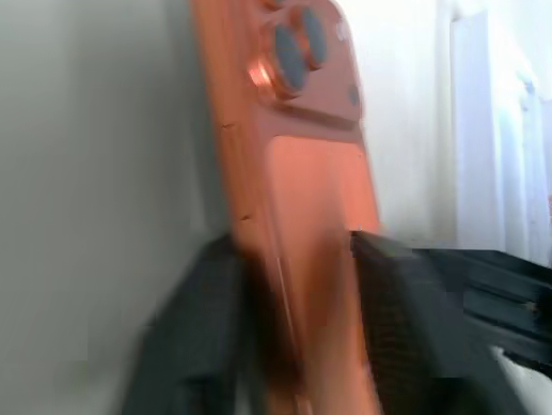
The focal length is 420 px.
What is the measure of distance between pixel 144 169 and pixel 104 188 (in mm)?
10

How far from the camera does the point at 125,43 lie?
0.091 m

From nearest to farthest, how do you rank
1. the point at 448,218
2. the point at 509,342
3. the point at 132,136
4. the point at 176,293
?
the point at 176,293
the point at 132,136
the point at 509,342
the point at 448,218

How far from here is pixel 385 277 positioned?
7.7 cm

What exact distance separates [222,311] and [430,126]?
0.597 ft

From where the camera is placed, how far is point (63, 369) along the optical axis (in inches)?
2.89

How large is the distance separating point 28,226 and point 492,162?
0.215 metres

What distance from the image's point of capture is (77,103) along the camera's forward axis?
3.23 inches

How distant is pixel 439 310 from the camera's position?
66mm

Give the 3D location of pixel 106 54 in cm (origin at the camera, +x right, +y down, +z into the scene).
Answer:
(-3.6, -3.3, 8.8)

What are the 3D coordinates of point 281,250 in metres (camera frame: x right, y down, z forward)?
(0.001, 0.008, 0.080)

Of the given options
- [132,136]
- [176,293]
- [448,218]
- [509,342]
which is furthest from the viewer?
[448,218]

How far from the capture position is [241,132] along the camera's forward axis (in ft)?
0.265

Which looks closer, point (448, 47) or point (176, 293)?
point (176, 293)

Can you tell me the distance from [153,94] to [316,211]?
4.5 centimetres

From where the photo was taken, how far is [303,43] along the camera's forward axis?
9.5cm

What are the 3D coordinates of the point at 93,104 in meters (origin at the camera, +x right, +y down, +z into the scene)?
(-0.037, -0.021, 0.084)

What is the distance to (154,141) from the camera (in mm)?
93

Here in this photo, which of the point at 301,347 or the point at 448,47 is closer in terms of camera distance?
the point at 301,347

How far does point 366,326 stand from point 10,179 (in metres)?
0.074

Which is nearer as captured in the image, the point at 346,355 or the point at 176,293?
the point at 176,293

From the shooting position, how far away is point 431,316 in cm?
6.4

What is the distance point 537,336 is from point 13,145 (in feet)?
0.529
